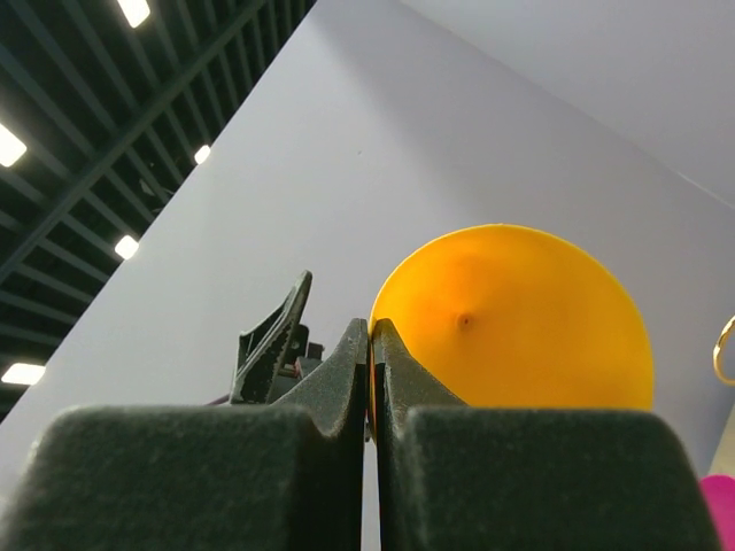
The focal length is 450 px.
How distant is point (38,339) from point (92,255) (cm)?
53.6cm
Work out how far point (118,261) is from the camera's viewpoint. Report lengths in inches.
105.4in
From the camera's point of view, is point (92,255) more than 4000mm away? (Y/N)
N
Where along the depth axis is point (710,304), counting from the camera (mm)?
746mm
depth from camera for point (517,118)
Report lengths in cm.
79.8cm
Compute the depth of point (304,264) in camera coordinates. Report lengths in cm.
73.1cm
